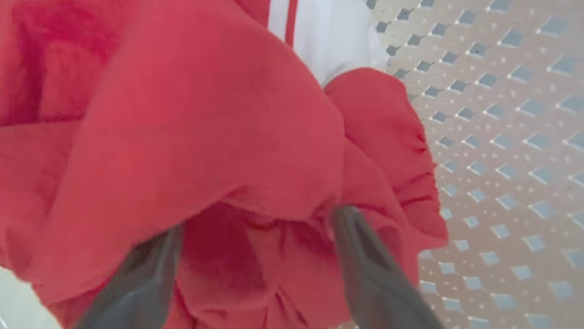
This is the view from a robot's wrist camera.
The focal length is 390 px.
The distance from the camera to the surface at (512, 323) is 14.7 centimeters.
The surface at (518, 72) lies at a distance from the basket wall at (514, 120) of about 2.0 centimeters.
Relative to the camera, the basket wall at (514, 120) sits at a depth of 16.9 centimeters.
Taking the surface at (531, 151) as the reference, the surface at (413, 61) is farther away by 3.7 centimeters.
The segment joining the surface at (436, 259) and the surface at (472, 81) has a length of 8.5 centimeters.
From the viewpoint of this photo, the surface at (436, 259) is 19.4 centimeters away.
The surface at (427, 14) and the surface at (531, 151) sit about 7.4 centimeters from each other.
